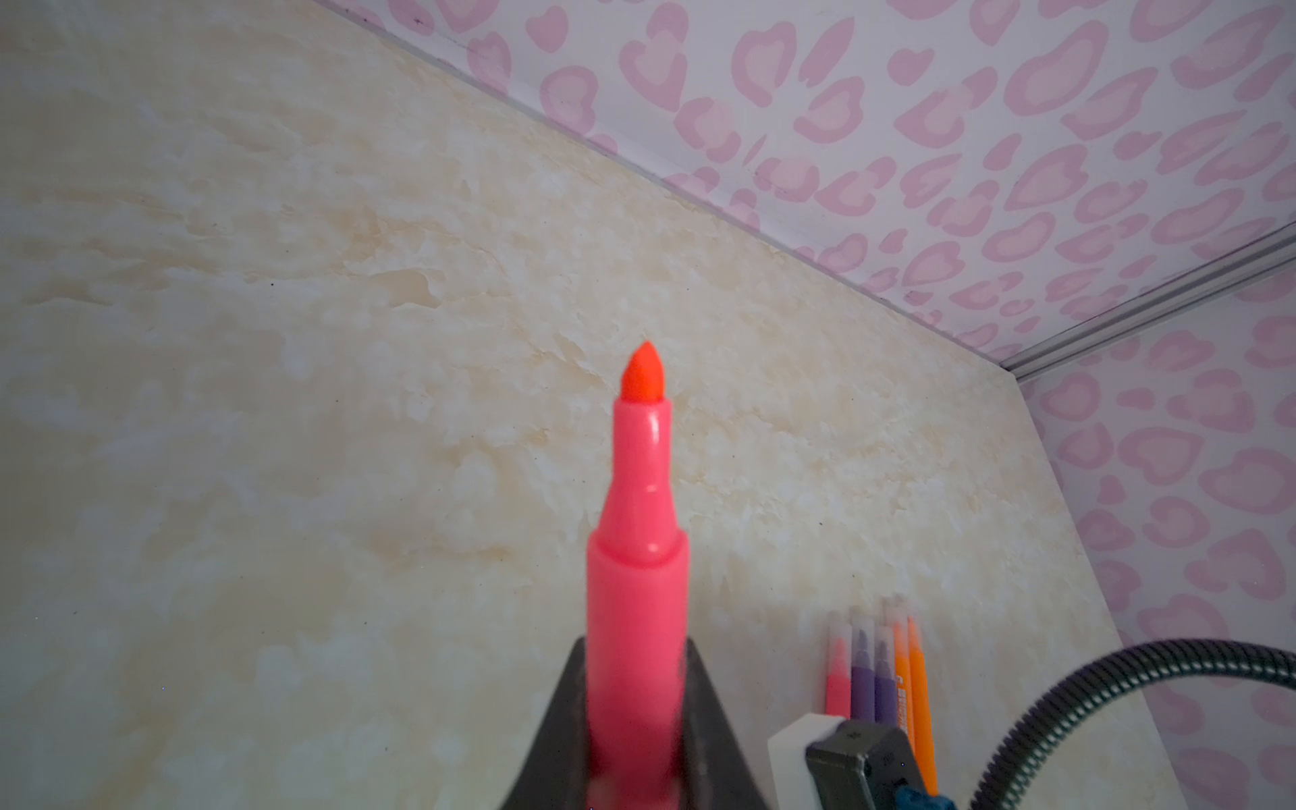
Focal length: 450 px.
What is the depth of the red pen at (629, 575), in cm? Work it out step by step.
True size: about 1.4 cm
Edges: (587, 575), (687, 577)
Size in pixels = sqrt((687 - 587)^2 + (577 - 575)^2) = 100 px
Depth = focal length * true size / size in pixels = 450 * 1.4 / 100 = 6.3 cm
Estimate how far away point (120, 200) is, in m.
0.242
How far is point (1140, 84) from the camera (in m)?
0.421
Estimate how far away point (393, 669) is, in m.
0.215
